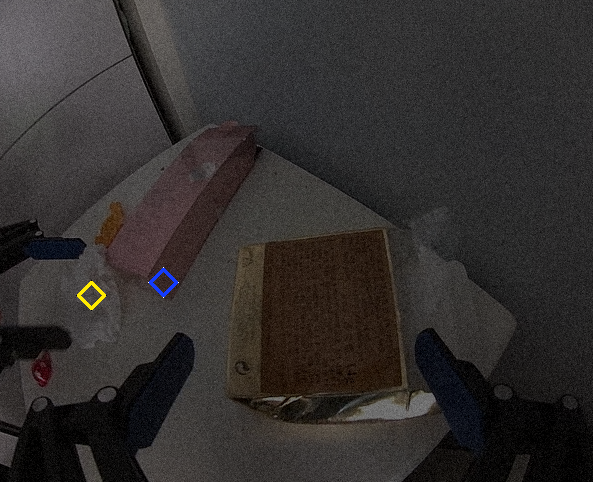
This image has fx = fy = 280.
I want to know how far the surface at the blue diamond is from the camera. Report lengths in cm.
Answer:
Approximately 15.8 cm.
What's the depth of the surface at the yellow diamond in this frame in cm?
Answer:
14.9 cm.
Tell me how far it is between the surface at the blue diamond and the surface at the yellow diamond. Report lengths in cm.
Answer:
It comes to 5.8 cm.
